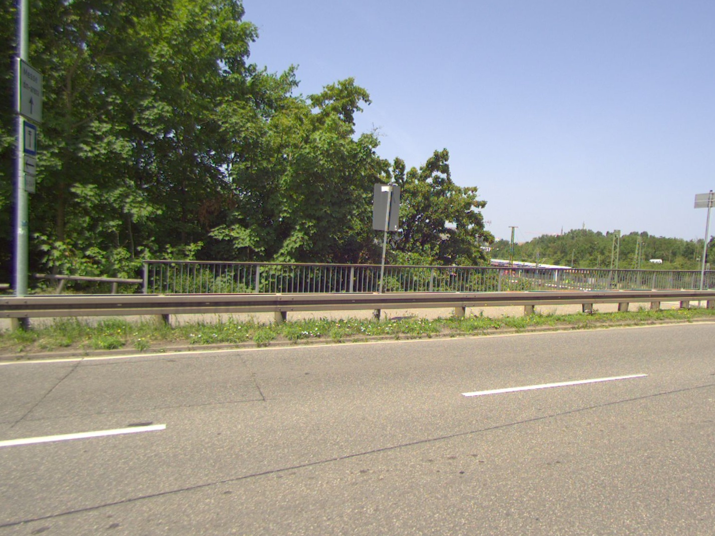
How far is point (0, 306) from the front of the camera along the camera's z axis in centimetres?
770

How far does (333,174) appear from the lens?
12.8 m

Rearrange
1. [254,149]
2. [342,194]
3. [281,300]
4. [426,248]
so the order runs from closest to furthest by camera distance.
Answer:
[281,300], [254,149], [342,194], [426,248]

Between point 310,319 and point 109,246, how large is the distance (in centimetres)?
549

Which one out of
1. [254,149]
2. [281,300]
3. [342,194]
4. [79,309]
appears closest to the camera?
[79,309]

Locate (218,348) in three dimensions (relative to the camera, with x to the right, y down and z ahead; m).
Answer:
(-2.18, 1.21, 7.96)

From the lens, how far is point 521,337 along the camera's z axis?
9438mm

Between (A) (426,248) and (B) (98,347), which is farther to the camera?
(A) (426,248)

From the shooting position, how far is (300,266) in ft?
43.5

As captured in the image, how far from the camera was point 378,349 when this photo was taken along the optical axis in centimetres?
802

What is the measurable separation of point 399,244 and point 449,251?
6.85 ft

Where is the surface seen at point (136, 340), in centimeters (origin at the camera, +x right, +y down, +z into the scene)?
(-338, 107, 790)

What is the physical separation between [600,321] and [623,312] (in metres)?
1.35

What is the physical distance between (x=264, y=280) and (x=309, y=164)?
3.24 metres

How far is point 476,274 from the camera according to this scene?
1668 cm

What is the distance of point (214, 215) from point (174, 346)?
25.6 ft

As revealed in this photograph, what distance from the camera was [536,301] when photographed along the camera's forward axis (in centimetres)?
1134

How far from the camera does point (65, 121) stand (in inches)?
457

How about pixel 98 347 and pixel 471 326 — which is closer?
pixel 98 347

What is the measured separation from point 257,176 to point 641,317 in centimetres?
1045

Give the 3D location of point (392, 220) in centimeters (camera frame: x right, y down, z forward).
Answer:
(74, -95, 1022)

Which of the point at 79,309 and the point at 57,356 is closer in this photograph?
the point at 57,356

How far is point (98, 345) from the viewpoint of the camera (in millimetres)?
7725
